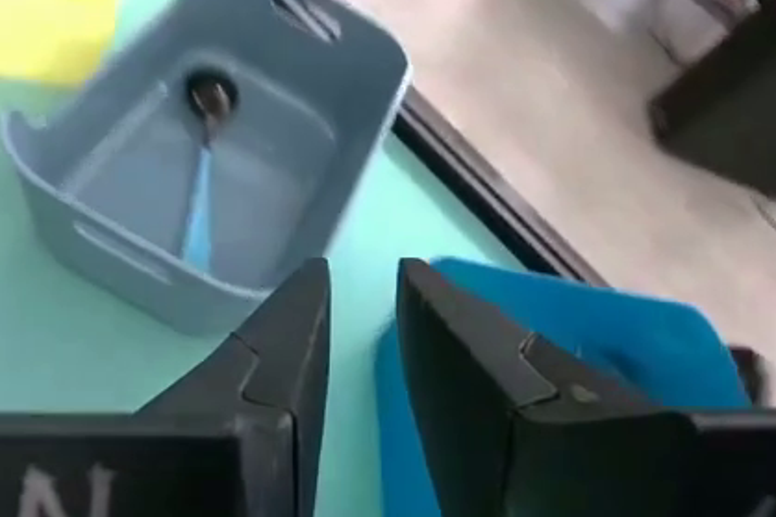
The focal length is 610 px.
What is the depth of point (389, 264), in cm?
36.0
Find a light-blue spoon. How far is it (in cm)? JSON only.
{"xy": [197, 201], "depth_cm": 33.2}
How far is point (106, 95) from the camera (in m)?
0.31
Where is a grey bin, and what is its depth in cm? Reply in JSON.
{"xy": [287, 34], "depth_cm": 37.4}
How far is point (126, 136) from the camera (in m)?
0.34
